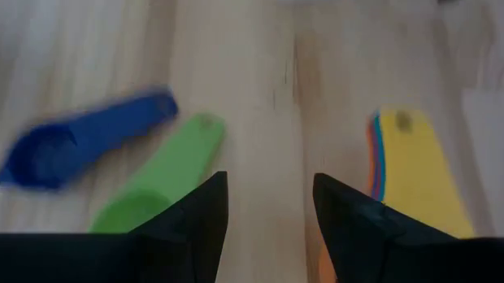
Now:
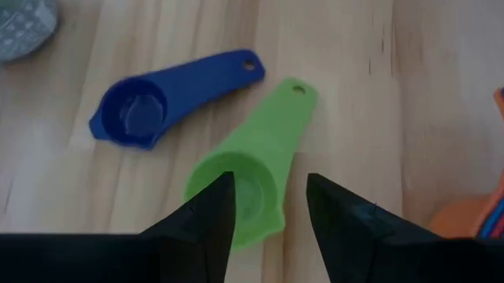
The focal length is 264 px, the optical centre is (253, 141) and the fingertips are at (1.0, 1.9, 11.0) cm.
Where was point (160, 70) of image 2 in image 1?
[76, 116]
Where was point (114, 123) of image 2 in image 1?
[24, 168]
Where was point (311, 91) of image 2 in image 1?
[220, 124]
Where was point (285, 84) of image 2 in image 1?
[196, 120]
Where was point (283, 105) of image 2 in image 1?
[190, 140]
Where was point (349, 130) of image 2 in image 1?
[254, 161]
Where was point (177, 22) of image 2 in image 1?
[96, 61]
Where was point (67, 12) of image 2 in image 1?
out of view
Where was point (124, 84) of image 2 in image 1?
[38, 131]
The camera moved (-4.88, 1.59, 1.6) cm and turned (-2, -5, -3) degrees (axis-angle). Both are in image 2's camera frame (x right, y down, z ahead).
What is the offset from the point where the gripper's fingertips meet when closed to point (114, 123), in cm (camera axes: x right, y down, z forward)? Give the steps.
Match in image 1: (24, 168)
Lens distortion: small
Without the rotation = (24, 168) rotated by (2, 5, 3) degrees = (61, 147)
Parallax in x = 61 - 114 = -53 px
Pixels from centre = 61 - 253 = -192 px
Depth = (focal length · move right - pixels from centre · move ahead) / parallax = (264 · (-4.88) - (-192) · 1.6) / (-53) = (-1288.32 - (-307.2)) / (-53) = -981.12 / (-53) = 18.5 cm
Right of the camera = (x - centre x) · depth / focal length = (114 - 253) · 18.5 / 264 = -9.7 cm
Down from the camera = (y - centre y) · depth / focal length = (123 - 141) · 18.5 / 264 = -1.3 cm
From the fingertips = (right, down, depth) - fingertips = (-9.7, -1.3, 18.5) - (1.0, 1.9, 11.0) = (-10.7, -3.2, 7.5) cm
Between the fingers? no
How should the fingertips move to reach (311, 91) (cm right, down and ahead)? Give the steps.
Match in image 1: (220, 124)
Lens distortion: small
Without the rotation = (220, 124) rotated by (2, 5, 3) degrees = (244, 114)
Parallax in x = 244 - 311 = -67 px
Pixels from centre = 244 - 253 = -9 px
Depth = (focal length · move right - pixels from centre · move ahead) / parallax = (264 · (-4.88) - (-9) · 1.6) / (-67) = (-1288.32 - (-14.4)) / (-67) = -1273.92 / (-67) = 19.0 cm
Right of the camera = (x - centre x) · depth / focal length = (311 - 253) · 19.0 / 264 = 4.2 cm
Down from the camera = (y - centre y) · depth / focal length = (91 - 141) · 19.0 / 264 = -3.6 cm
From the fingertips = (right, down, depth) - fingertips = (4.2, -3.6, 19.0) - (1.0, 1.9, 11.0) = (3.2, -5.5, 8.0) cm
Between the fingers? no
